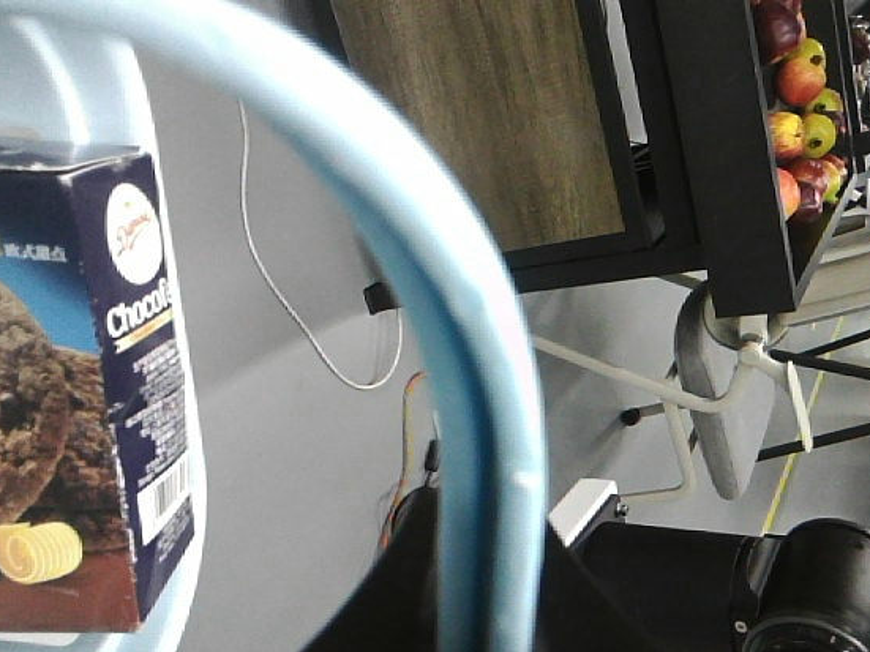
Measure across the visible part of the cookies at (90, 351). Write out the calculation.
True size ≈ 12.5 cm
Endpoints: (90, 155), (90, 632)
Size in the image = 632 - 155 = 477 px
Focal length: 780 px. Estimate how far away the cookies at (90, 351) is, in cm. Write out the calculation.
Distance = focal length · true size / size in the image = 780 · 12.5 / 477 = 20.4 cm
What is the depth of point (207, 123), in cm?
121.1
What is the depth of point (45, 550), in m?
0.202
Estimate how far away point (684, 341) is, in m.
1.740
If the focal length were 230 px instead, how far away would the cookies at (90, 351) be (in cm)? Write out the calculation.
Distance = focal length · true size / size in the image = 230 · 12.5 / 477 = 6.0 cm
